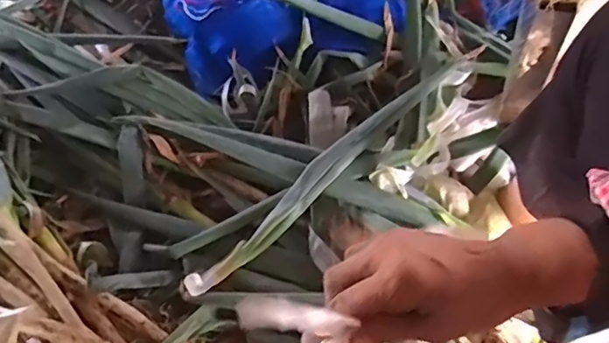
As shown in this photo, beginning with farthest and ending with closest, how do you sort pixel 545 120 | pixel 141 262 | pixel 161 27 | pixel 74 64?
pixel 161 27
pixel 74 64
pixel 141 262
pixel 545 120

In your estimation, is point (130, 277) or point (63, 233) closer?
point (130, 277)

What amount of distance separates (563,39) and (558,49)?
0.041ft

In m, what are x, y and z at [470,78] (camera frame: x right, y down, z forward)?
(0.278, -0.156, 0.911)

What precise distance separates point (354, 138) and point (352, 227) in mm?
126

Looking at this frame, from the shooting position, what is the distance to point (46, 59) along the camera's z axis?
91.4 cm

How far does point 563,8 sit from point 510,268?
368 mm

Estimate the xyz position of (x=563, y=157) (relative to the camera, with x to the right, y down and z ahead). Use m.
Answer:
(0.262, -0.015, 0.550)

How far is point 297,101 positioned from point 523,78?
35.0 centimetres

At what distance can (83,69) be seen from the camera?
891mm

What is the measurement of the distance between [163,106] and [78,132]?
0.14m

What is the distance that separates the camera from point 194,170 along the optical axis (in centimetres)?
83.3

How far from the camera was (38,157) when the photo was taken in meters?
0.90

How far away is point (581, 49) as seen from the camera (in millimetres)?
456

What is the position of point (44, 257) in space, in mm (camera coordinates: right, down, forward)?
(-343, 114, 715)

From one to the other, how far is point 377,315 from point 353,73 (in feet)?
2.15

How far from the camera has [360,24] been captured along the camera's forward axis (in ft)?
3.06

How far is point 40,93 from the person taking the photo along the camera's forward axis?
0.92m

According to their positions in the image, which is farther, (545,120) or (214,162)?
(214,162)

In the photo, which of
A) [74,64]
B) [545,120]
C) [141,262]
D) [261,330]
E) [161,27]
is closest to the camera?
[545,120]

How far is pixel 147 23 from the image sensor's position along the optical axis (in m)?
1.02

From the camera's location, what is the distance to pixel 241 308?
2.365ft

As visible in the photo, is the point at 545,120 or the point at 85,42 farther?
the point at 85,42
